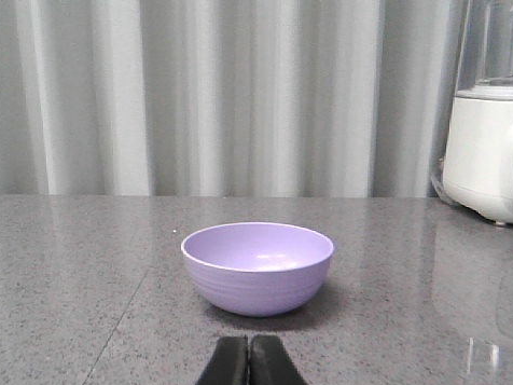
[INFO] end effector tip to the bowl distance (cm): 28.6
